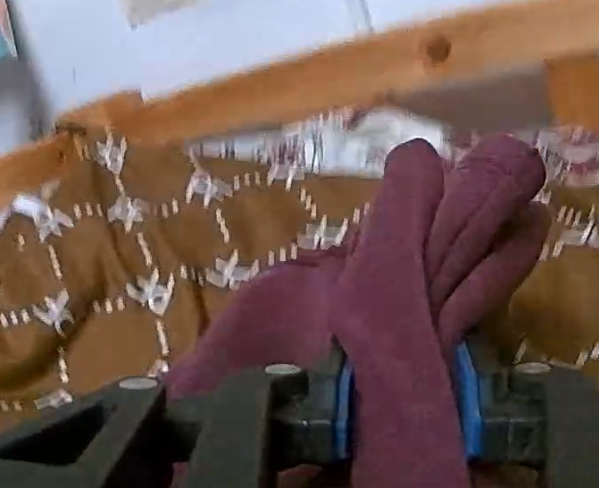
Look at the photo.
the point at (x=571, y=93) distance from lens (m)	0.494
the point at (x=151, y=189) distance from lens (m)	0.519
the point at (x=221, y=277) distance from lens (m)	0.473
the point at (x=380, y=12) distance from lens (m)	0.617
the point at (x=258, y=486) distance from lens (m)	0.068
